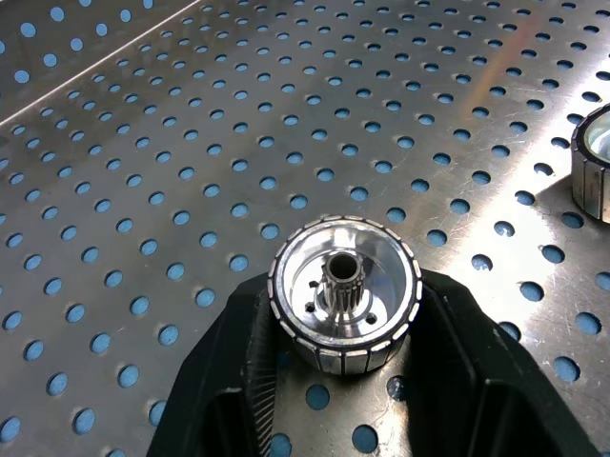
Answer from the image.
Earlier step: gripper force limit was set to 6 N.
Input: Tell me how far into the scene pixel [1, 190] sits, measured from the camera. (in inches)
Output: Estimated at 6.6 inches.
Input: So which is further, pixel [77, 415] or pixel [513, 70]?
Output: Probably pixel [513, 70].
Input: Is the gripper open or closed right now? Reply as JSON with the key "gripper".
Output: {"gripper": "open"}
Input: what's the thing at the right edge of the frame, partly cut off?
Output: It's a round metal part with a slotted outer rim.
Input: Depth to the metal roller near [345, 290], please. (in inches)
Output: Approximately 3.4 inches.
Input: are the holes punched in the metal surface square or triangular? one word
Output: Round
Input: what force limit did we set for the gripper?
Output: 6 N
